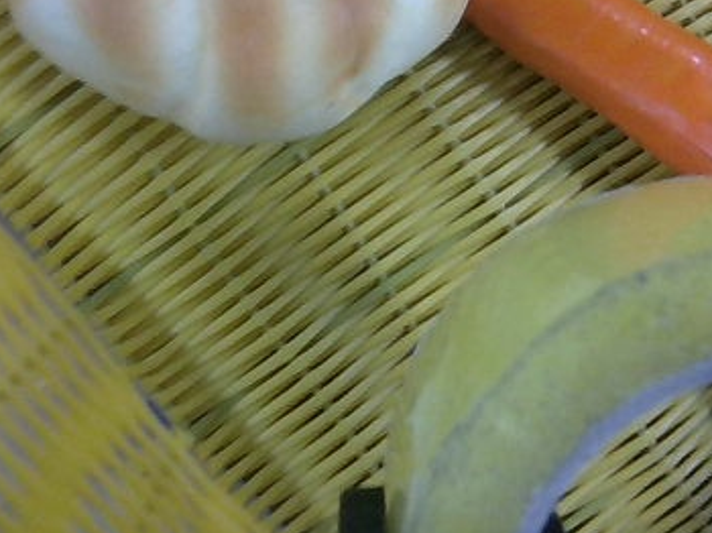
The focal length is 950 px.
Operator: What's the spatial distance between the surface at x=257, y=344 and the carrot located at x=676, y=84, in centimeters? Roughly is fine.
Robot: 13
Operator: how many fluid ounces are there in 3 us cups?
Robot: there are 24 us fluid ounces in 3 us cups.
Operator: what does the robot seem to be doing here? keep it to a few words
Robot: picking up food-like items
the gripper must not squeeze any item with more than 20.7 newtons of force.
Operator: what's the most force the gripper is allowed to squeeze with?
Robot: the gripper can squeeze with at most 20.7 newtons.
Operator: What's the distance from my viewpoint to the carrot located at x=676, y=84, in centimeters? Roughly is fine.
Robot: 23
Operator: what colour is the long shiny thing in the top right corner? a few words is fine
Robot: bright orange
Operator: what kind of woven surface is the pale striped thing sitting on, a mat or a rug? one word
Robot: mat
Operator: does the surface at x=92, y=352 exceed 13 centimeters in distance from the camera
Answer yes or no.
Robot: yes
